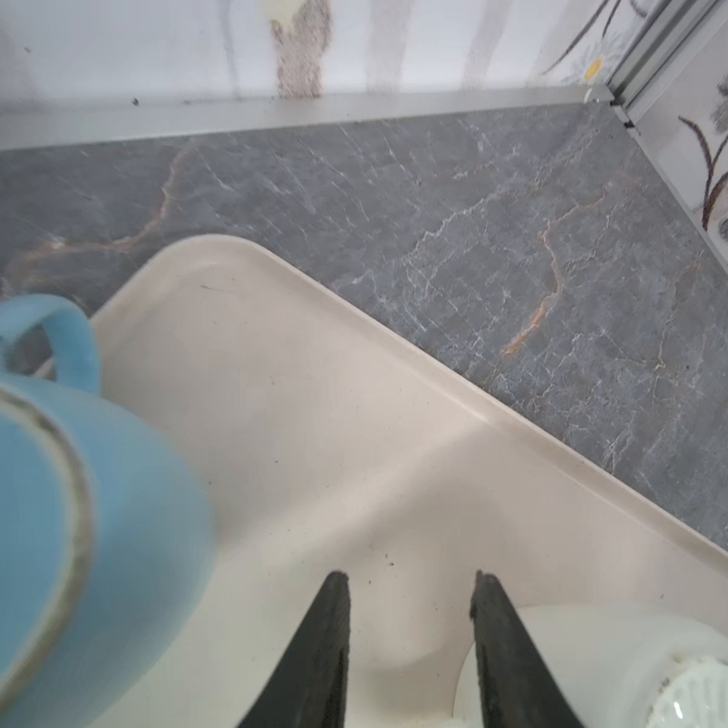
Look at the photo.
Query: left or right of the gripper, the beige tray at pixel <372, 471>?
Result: The beige tray at pixel <372, 471>? left.
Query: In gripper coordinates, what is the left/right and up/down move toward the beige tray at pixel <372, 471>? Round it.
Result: Shift 0.02 metres left and 0.04 metres down.
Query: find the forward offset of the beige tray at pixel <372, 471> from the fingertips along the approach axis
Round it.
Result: Around 0.08 metres to go.
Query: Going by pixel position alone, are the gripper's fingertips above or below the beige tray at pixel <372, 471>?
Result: The gripper's fingertips appear below the beige tray at pixel <372, 471> in the photo.
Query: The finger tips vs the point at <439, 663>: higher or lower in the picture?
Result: In the picture, the finger tips appear higher than the point at <439, 663>.
